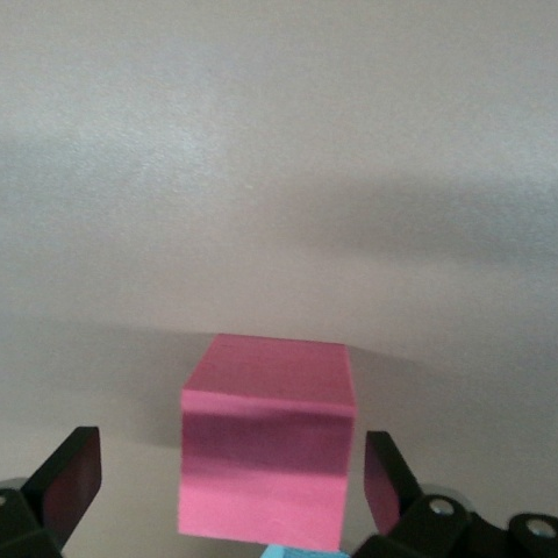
Before grasping the red block at (269, 442), what lateral and vertical alignment move is needed, in millimeters?
right 13 mm, up 9 mm
Along the viewing direction, how far away is the red block at (269, 442), in millimeters?
roughly 154 mm
